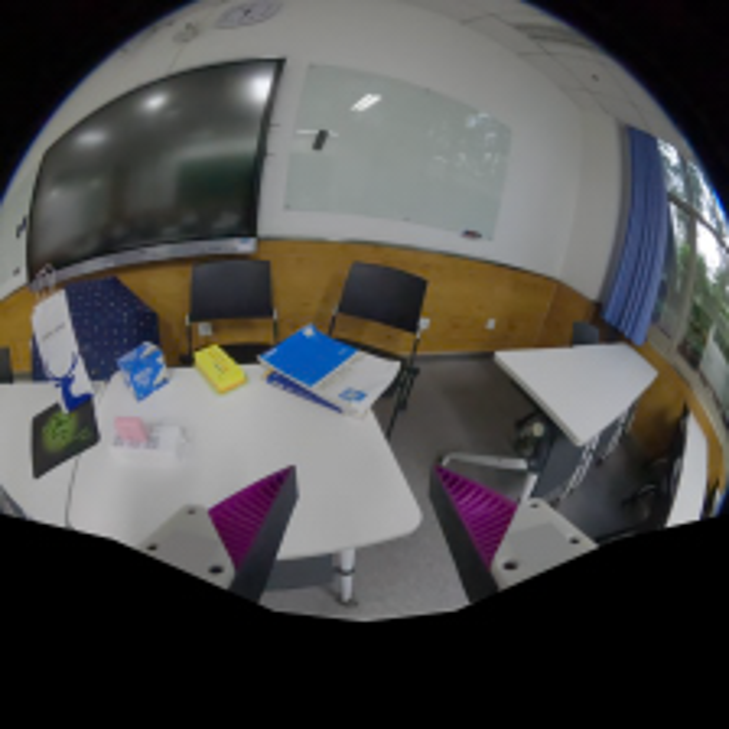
Point <483, 284> is at a depth of 212.0cm.
The range from the camera to the white table at <229, 457> is 47.4cm.
The segment joining the blue folder at <310, 359> and the white table at <229, 457> has a length of 34.2cm.
The nearer to the camera, of the whiteboard at <398, 151> and the blue folder at <310, 359>, is the blue folder.
Comparing point <545, 258> with point <375, 467>, the object at greater depth is point <545, 258>.
The depth at the blue box at <144, 372> is 51.5cm.
Of point <206, 362> and point <470, 401>, the one sitting further away is point <470, 401>.
